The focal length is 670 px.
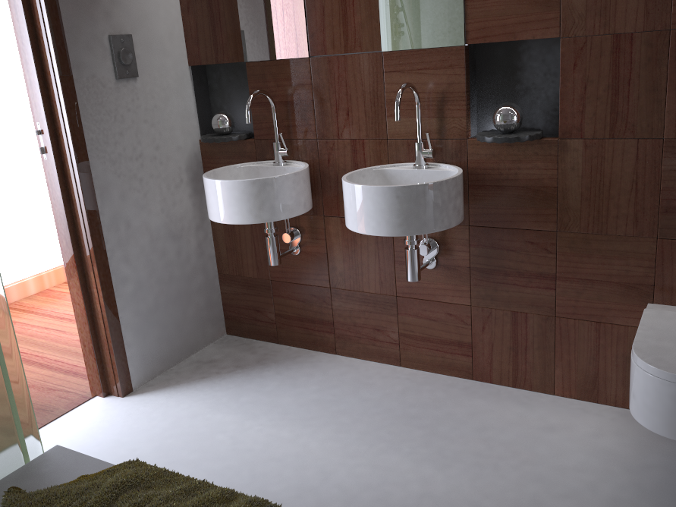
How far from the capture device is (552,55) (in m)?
2.26

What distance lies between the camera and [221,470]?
222 centimetres

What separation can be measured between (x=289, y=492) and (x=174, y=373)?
3.46ft

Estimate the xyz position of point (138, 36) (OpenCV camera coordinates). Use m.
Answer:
(-0.79, -0.86, 2.68)

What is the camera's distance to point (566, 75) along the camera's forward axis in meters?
2.15

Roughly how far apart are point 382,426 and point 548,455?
1.88 feet

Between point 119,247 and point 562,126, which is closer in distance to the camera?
point 562,126

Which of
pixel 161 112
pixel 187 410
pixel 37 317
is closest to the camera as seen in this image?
pixel 187 410

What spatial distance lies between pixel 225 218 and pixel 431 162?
2.59ft

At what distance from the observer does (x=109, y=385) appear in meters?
2.78

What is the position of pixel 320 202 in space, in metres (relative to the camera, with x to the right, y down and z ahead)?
(-0.07, -0.21, 2.78)

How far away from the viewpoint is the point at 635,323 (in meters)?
2.27

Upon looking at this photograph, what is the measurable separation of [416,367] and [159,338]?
111cm

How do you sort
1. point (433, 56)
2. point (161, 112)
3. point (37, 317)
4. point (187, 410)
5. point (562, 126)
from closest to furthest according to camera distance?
point (562, 126) → point (433, 56) → point (187, 410) → point (161, 112) → point (37, 317)

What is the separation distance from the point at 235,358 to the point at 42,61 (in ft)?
4.74

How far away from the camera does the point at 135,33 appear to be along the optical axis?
8.75ft

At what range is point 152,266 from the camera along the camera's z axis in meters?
2.85

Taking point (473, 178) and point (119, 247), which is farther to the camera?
point (119, 247)

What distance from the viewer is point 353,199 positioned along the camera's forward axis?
2.23 metres

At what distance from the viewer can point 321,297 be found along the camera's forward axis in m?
2.93

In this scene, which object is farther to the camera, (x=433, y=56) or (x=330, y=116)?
(x=330, y=116)

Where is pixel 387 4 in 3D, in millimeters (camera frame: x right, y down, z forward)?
(174, -881, 2381)

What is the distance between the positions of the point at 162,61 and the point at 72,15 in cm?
45
